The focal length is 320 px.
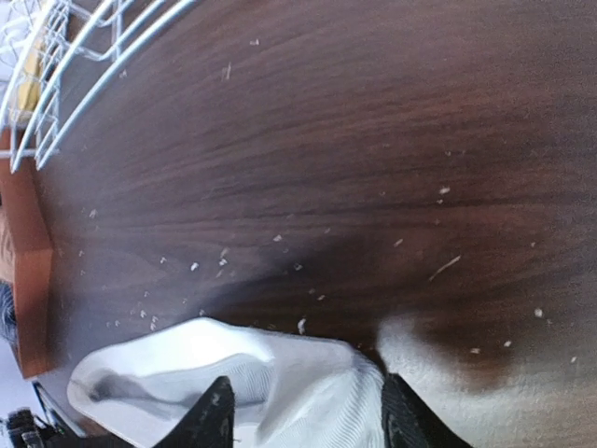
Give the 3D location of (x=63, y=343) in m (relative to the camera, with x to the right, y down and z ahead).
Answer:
(-0.313, 0.159, 0.312)

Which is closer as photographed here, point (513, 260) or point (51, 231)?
point (513, 260)

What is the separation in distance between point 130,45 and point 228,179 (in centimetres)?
14.6

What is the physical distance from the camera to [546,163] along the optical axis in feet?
0.268

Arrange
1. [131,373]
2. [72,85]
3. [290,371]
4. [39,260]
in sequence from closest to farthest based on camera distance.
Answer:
[290,371] < [131,373] < [72,85] < [39,260]

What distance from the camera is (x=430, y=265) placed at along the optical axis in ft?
0.343

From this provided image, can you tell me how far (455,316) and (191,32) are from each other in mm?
192

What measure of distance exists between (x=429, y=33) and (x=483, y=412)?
0.146m

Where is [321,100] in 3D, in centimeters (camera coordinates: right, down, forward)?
(0.7, -4.8, 11.9)

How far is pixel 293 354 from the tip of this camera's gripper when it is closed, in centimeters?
3.2

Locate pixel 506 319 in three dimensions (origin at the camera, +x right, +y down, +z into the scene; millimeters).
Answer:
(71, 34, 92)

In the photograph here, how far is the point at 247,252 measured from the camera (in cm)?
14.2

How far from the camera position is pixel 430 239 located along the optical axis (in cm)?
10.4

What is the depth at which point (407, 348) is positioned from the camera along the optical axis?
0.362 ft

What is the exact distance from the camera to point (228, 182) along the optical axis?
14.4 centimetres

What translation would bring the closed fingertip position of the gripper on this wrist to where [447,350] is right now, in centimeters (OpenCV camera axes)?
(5.2, -0.7, 1.1)

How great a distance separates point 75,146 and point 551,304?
1.138 ft

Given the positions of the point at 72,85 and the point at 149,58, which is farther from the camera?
the point at 72,85

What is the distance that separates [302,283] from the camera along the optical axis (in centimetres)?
13.0

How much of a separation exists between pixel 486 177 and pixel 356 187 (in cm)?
4.7

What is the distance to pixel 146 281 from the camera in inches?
7.31

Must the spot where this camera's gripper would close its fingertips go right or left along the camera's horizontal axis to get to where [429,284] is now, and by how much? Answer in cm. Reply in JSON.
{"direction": "right", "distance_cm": 4.3}

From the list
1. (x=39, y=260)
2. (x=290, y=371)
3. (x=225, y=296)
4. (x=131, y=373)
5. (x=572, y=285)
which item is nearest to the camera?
(x=572, y=285)

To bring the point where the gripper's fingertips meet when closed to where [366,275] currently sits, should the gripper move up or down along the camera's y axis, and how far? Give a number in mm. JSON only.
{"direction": "up", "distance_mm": 35}

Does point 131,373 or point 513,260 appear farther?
point 131,373

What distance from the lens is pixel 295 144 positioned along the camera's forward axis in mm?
126

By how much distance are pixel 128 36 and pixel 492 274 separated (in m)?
0.265
